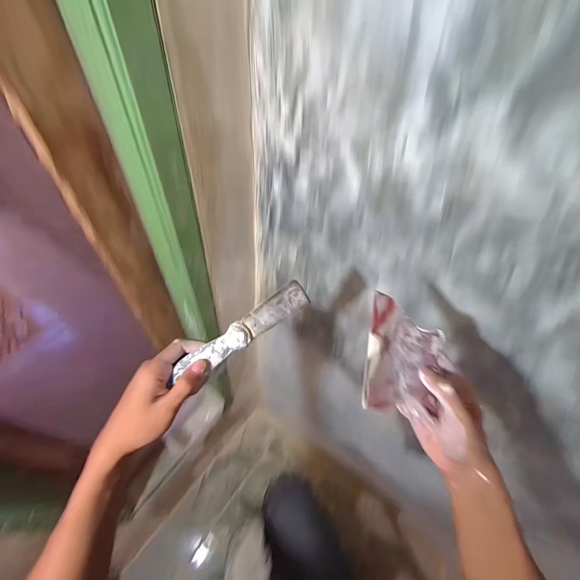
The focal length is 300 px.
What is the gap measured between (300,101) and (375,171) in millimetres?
130

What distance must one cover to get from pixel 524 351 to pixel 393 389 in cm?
25.3

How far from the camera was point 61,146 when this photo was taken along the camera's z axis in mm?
332

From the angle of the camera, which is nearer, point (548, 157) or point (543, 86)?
point (543, 86)

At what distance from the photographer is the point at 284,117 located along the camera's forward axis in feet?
1.321

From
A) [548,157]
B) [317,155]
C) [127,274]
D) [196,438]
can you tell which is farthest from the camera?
[196,438]

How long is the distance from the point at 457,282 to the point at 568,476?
46.0cm

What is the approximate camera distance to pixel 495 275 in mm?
376

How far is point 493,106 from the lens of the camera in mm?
272

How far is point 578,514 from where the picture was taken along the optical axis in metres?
0.585

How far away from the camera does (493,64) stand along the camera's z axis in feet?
0.835

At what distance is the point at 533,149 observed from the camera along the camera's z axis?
27.4cm

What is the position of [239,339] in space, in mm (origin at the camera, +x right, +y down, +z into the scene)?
(-61, 59, 357)

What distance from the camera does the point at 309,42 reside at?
0.325 m

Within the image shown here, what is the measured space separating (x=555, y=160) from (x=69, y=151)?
19.68 inches

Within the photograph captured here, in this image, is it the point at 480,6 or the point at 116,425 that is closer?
the point at 480,6

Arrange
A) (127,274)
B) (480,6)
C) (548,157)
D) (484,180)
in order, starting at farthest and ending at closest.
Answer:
(127,274)
(484,180)
(548,157)
(480,6)

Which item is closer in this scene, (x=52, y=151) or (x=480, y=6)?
(x=480, y=6)

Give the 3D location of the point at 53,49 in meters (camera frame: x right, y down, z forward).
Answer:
(-0.223, -0.226, 0.280)

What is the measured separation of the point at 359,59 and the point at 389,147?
93 mm

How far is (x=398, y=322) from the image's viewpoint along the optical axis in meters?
0.335

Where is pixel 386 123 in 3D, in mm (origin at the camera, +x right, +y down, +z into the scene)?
(109, -188, 334)

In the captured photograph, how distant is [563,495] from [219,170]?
2.845 feet
